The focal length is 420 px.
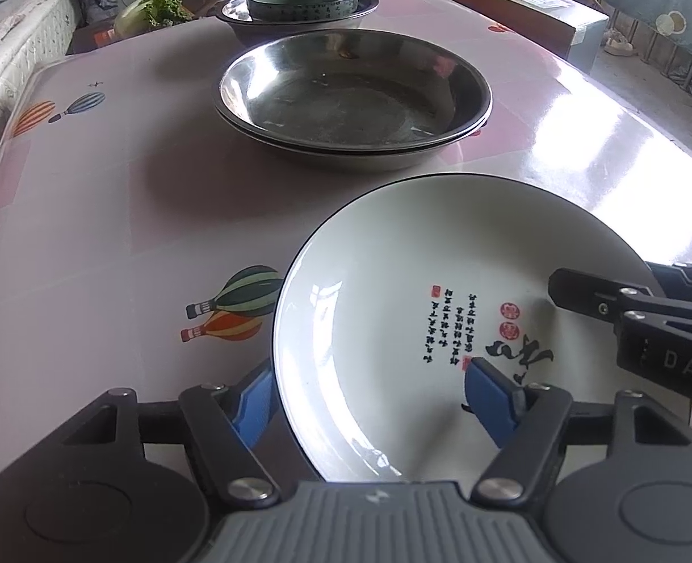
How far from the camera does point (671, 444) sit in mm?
63

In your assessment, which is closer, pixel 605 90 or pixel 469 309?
pixel 469 309

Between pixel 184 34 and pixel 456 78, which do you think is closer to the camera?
pixel 456 78

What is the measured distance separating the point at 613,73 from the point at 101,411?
2258mm

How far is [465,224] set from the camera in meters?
0.202

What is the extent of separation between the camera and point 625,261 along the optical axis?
0.574 feet

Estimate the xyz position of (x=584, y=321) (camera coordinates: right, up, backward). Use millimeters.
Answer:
(111, -20, -176)

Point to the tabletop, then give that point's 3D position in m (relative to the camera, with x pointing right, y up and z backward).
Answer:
(105, 219), at (-0.153, 0.038, -0.236)

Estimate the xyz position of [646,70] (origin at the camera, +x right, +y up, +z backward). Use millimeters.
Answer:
(1653, 1173, -1699)

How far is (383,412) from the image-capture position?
158 millimetres

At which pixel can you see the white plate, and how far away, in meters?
(445,327), 0.182 meters

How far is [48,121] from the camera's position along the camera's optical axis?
1.044ft

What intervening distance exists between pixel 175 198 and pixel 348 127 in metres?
0.130

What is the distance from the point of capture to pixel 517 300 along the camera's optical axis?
190 mm

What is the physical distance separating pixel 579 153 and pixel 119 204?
341 mm

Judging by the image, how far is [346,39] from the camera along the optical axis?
323 mm

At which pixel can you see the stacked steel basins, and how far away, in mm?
[351, 97], 312 mm

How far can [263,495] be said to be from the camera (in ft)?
0.199

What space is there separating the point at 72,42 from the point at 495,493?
921 mm
